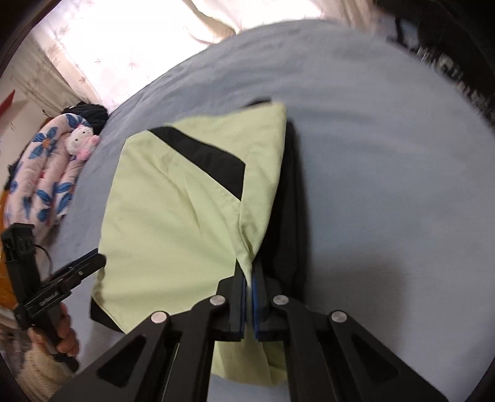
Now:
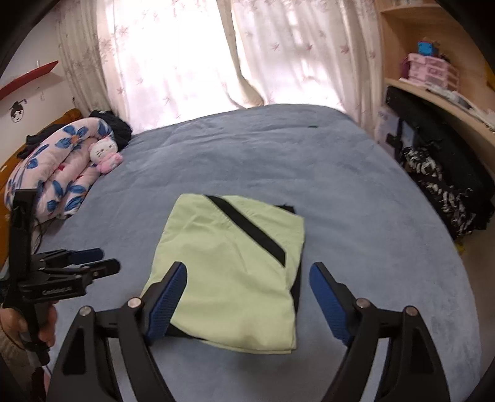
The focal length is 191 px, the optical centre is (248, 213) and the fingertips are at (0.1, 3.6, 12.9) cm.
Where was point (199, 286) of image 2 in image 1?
[141, 266]
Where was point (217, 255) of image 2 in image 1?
[161, 209]
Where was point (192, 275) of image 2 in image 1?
[134, 252]
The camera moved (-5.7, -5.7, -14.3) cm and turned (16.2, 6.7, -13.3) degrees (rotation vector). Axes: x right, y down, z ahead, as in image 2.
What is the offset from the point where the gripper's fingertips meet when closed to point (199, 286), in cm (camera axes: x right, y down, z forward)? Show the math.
Same point in image 1: (141, 266)
Lens distortion: noticeable, but triangulation still works here
Corrected for the turn = (141, 266) rotated by (-16.2, -6.7, 13.3) degrees = (76, 302)
Disparity in x = 76 - 199 = -123 px
Pixels from centre = 76 - 248 = -172 px
Depth = (focal length · move right - pixels from centre · move ahead) / disparity = (191 · (-5.7) - (-172) · (-14.3)) / (-123) = (-1088.7 - 2459.6) / (-123) = -3548.3 / (-123) = 28.8 cm
Right of the camera ≈ -8.0 cm
Down from the camera ≈ 12.0 cm
From the fingertips = (right, down, depth) - fingertips = (-8.0, 12.0, 28.8) - (0.1, 3.6, 12.9) = (-8.1, 8.4, 15.9) cm
If I closed now, would that point be between the fingertips? no
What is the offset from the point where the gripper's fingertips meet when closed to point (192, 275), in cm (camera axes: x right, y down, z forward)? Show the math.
Same point in image 1: (134, 252)
Lens distortion: noticeable, but triangulation still works here
Corrected for the turn = (134, 252) rotated by (-16.2, -6.7, 13.3) degrees = (75, 283)
Disparity in x = 75 - 192 = -117 px
Pixels from centre = 75 - 248 = -173 px
Depth = (focal length · move right - pixels from centre · move ahead) / disparity = (191 · (-5.7) - (-173) · (-14.3)) / (-117) = (-1088.7 - 2473.9) / (-117) = -3562.6 / (-117) = 30.4 cm
Right of the camera ≈ -9.6 cm
Down from the camera ≈ 10.8 cm
From the fingertips = (right, down, depth) - fingertips = (-9.6, 10.8, 30.4) - (0.1, 3.6, 12.9) = (-9.7, 7.2, 17.5) cm
If I closed now, would that point be between the fingertips? no
